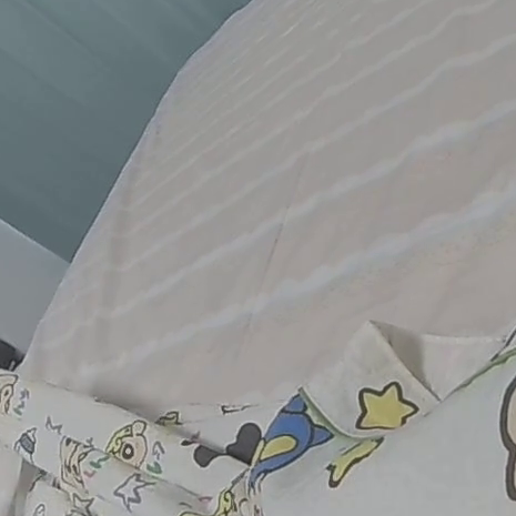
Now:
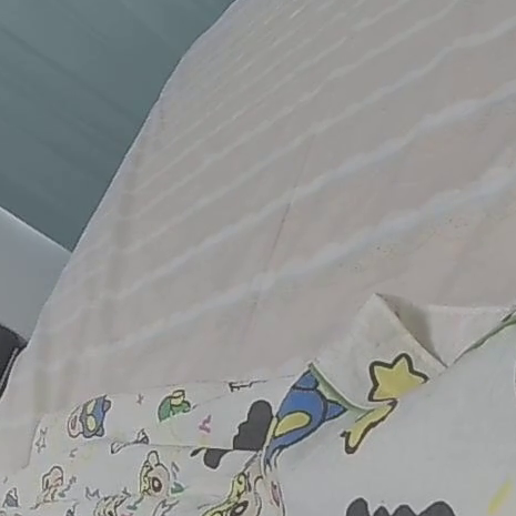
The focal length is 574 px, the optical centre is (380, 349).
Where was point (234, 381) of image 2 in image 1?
[226, 404]
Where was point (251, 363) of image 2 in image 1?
[243, 386]
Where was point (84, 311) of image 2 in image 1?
[79, 328]
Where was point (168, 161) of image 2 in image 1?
[163, 177]
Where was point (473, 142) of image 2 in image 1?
[465, 165]
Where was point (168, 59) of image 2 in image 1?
[165, 73]
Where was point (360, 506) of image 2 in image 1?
out of view
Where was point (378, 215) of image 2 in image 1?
[370, 238]
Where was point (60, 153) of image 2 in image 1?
[58, 167]
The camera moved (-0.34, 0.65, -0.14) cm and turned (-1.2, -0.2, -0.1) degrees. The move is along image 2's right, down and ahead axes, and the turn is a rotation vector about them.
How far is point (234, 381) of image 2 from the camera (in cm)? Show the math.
Match in image 1: (226, 404)
Lens distortion: small
Corrected for the turn = (226, 404) rotated by (1.2, 0.2, 0.1) degrees = (228, 392)
Disparity in y = 392 - 381 = 11 px
Pixels from centre = 392 - 349 = 43 px
Depth = (focal length * move down - pixels from centre * move ahead) / disparity = (574 * 0.65 - 43 * (-0.14)) / 11 = (373.1 - (-6.02)) / 11 = 379.12 / 11 = 34.5 cm
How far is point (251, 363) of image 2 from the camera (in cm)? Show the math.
Match in image 1: (243, 386)
Lens distortion: small
Corrected for the turn = (243, 386) rotated by (1.2, 0.2, 0.1) degrees = (245, 374)
Disparity in y = 374 - 363 = 11 px
Pixels from centre = 374 - 349 = 25 px
Depth = (focal length * move down - pixels from centre * move ahead) / disparity = (574 * 0.65 - 25 * (-0.14)) / 11 = (373.1 - (-3.5)) / 11 = 376.6 / 11 = 34.2 cm
